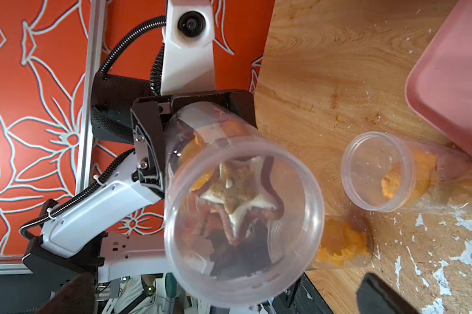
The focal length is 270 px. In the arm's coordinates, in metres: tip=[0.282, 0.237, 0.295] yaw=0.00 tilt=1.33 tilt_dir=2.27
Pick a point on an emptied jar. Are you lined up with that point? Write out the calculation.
Emptied jar: at (415, 184)
Spot straight below the gripper: (249, 288)
Offset right in the picture ≈ -0.049 m (measured in the arm's xy plane; from this camera angle, the point appears right of the landing spot)
Offset up in the picture ≈ 0.058 m
Picture right, in the arm's axes = (cos(yaw), sin(yaw)) = (cos(0.00), sin(0.00)) = (1.000, 0.000)
Picture up, in the arm's axes = (-sin(yaw), cos(yaw)) = (0.000, 1.000)
Move = offset right × picture right + offset up × picture up = -0.049 × (1.000, 0.000) + 0.058 × (0.000, 1.000) = (-0.049, 0.058) m
Goal = tip + move = (0.282, 0.237) + (-0.049, 0.058) = (0.233, 0.295) m
Distance to move = √((-0.049)² + 0.058²) = 0.076 m
Lined up (within 0.02 m)? 0.076 ≥ 0.02, so no
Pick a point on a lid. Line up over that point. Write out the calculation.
Lid: at (366, 155)
Spot straight below the gripper: (249, 288)
Offset right in the picture ≈ -0.088 m (measured in the arm's xy plane; from this camera angle, the point appears right of the landing spot)
Offset up in the picture ≈ 0.091 m
Picture right, in the arm's axes = (cos(yaw), sin(yaw)) = (cos(0.00), sin(0.00)) = (1.000, 0.000)
Picture up, in the arm's axes = (-sin(yaw), cos(yaw)) = (0.000, 1.000)
Move = offset right × picture right + offset up × picture up = -0.088 × (1.000, 0.000) + 0.091 × (0.000, 1.000) = (-0.088, 0.091) m
Goal = tip + move = (0.282, 0.237) + (-0.088, 0.091) = (0.194, 0.328) m
Distance to move = √((-0.088)² + 0.091²) = 0.127 m
Lined up before the move (within 0.02 m)? 0.127 ≥ 0.02, so no
